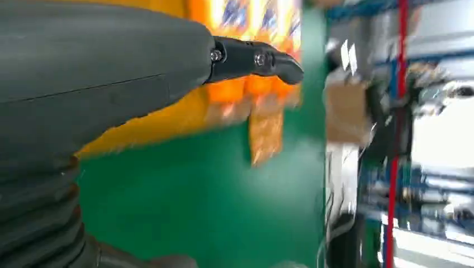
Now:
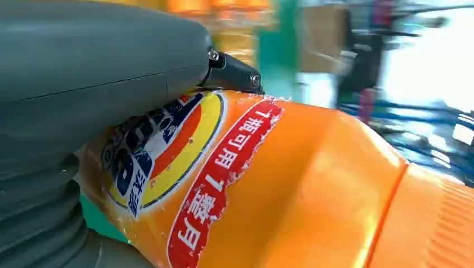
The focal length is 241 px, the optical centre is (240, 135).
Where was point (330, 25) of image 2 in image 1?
[357, 102]
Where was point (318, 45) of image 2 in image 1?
[345, 119]
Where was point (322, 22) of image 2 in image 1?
[349, 98]
